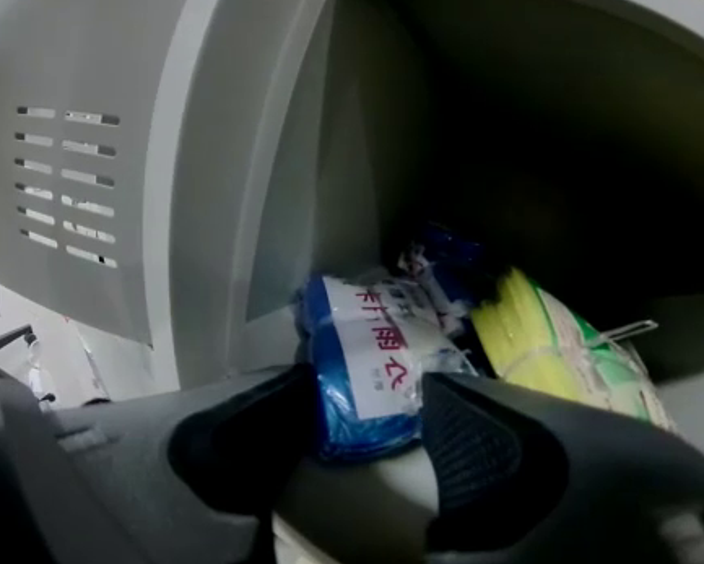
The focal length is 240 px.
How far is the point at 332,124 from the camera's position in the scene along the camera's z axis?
120mm

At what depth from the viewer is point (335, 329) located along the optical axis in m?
0.121

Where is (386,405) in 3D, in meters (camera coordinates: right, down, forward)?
(0.014, 0.051, 0.098)

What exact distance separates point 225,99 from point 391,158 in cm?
16.6

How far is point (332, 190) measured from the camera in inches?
5.96

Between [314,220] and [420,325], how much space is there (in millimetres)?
91

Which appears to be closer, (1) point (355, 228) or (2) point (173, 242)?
(2) point (173, 242)

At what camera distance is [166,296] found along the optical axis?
0.073 metres

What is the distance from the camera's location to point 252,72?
0.159 feet

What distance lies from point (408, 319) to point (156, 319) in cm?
12.0

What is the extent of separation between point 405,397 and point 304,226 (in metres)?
0.112

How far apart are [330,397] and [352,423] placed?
0.023 metres

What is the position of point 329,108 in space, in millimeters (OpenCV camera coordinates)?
(-13, -92, 111)

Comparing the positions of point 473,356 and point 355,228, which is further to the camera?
point 355,228

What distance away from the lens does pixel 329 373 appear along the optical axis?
0.371 ft

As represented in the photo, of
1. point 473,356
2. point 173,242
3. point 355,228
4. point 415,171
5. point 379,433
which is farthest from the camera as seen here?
point 415,171

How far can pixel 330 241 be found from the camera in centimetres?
18.0

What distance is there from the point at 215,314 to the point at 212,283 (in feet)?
0.046

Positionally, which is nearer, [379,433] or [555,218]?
[379,433]

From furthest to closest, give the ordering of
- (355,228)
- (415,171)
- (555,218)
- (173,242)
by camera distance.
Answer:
(555,218), (415,171), (355,228), (173,242)

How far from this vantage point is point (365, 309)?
5.32 inches

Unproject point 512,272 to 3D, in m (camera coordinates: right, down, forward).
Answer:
(0.097, -0.004, 0.132)

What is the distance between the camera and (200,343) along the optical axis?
0.288 feet
